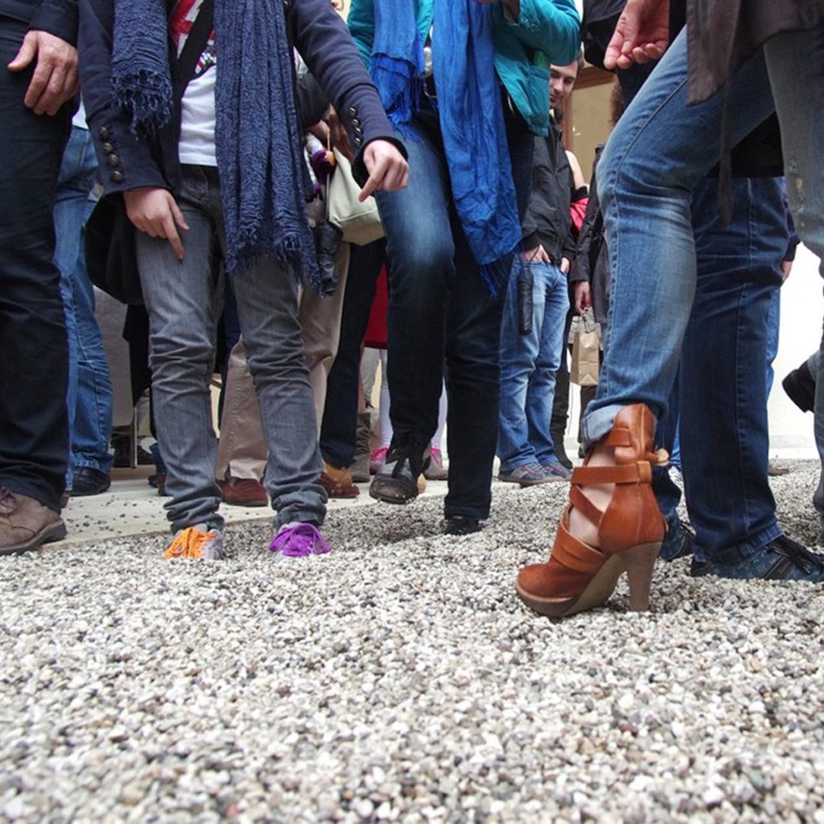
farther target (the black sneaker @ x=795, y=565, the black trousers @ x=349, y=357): the black trousers
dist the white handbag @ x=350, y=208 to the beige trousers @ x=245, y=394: 57cm
